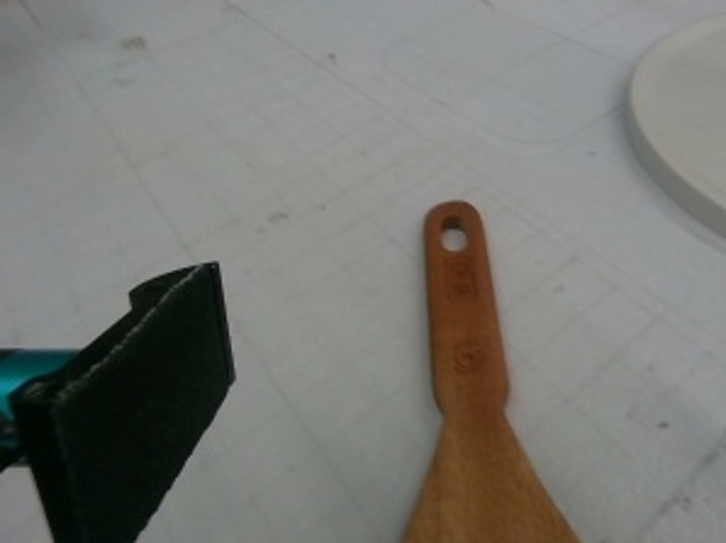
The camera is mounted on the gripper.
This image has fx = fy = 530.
How wide does the hand have to open to take the handle at 468,364? Measure in cm. A rough figure will do.
2 cm
Tell me: the handle at 468,364 or the wooden spatula, which is nearer the camera?
the wooden spatula
What's the as-the-crow-flies distance from the wooden spatula at 486,510 to the handle at 468,364? Measure in cm. A rough figure will do.
5 cm
